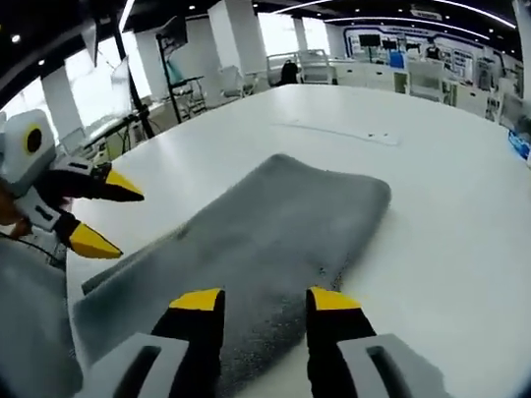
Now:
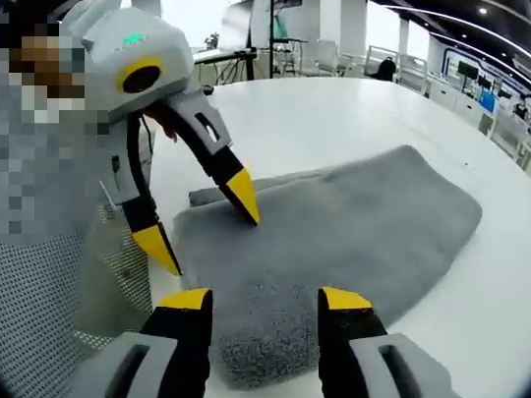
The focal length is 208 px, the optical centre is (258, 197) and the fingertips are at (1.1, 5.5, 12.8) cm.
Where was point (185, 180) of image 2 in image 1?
[76, 278]
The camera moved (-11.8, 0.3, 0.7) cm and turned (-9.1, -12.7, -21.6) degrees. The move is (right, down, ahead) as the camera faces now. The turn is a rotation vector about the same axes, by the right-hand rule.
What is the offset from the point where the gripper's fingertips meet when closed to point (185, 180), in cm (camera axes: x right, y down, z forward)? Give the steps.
In image 1: (76, 278)
Lens distortion: too large to triangulate
Depth by eye ~ 27.0 cm
Right of the camera ~ -9.9 cm
Down from the camera ~ -2.3 cm
From the fingertips = (right, down, depth) - fingertips = (-9.9, -2.3, 27.0) - (1.1, 5.5, 12.8) = (-11.0, -7.8, 14.2) cm
Would closing now pinch that exact spot? no
